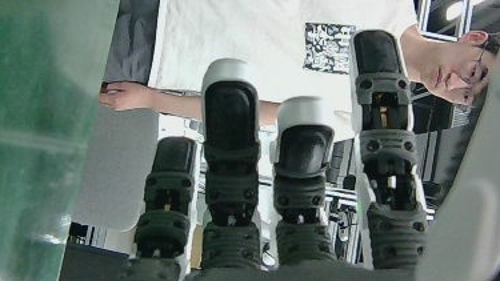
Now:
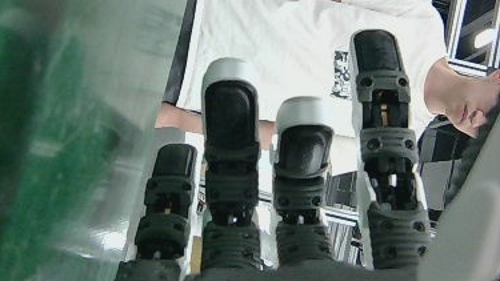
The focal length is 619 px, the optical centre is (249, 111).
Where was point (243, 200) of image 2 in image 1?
moved
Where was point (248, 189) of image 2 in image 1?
moved
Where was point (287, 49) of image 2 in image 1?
[256, 26]
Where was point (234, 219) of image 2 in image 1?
moved
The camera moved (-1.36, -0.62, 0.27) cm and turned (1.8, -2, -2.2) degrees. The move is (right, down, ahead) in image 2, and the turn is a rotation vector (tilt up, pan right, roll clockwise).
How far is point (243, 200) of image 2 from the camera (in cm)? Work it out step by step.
Match in image 1: it moved, so can't triangulate
Depth by eye ~ 21.2 cm
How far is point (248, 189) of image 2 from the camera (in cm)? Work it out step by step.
Match in image 1: it moved, so can't triangulate
Depth by eye ~ 21.3 cm
